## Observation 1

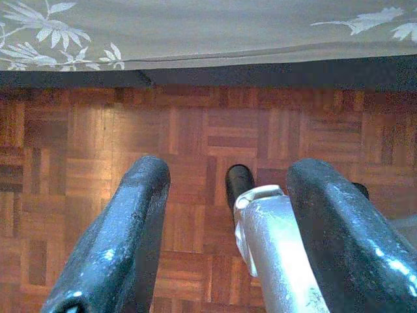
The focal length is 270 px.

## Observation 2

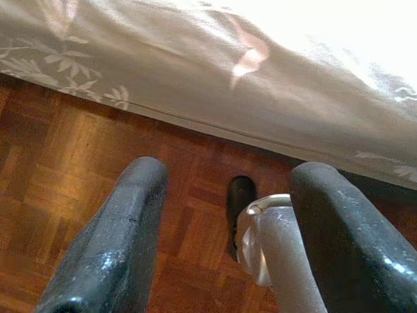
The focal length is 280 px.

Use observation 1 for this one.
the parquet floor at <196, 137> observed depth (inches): 27.0
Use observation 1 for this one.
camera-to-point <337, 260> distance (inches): 2.6
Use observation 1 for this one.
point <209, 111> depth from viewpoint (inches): 26.8
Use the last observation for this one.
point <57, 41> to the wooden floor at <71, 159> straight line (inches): 17.6
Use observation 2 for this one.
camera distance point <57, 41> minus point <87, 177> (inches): -15.2
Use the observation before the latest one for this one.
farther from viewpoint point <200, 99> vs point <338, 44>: point <200, 99>
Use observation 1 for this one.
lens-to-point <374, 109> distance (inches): 25.7
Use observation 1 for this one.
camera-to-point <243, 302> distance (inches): 26.9
